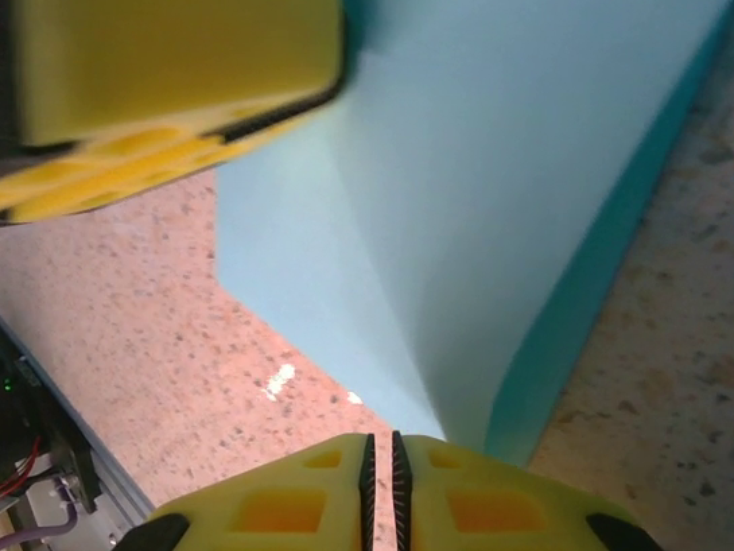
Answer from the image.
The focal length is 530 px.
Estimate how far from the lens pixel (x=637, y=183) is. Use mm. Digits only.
63
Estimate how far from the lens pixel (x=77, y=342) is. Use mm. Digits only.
285
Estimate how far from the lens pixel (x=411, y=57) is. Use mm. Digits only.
79
